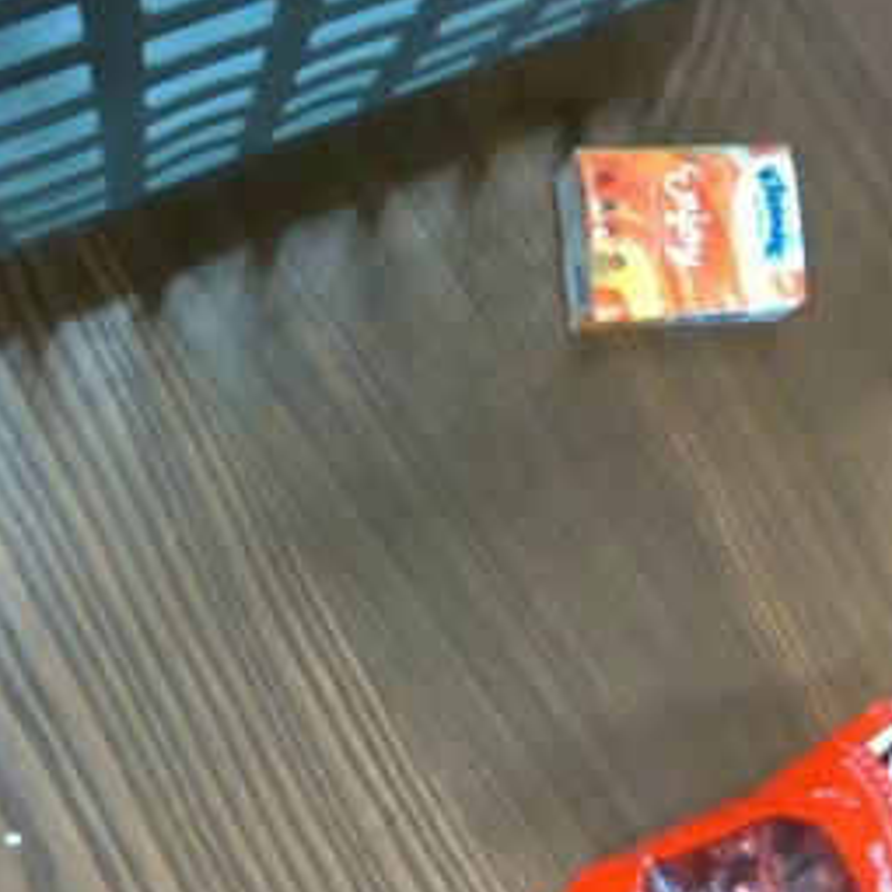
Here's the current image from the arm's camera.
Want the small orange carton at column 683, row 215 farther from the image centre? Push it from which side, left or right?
Left.
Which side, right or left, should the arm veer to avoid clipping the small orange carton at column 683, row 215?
Left.
